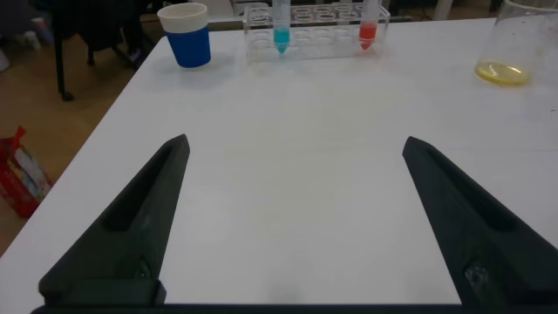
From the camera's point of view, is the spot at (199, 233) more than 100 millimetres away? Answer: Yes
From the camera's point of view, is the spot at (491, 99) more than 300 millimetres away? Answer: Yes
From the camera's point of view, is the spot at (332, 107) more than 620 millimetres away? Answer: No
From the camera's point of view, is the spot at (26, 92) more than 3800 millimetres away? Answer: No
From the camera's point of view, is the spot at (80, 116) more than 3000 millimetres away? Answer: No
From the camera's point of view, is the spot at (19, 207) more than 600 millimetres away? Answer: Yes
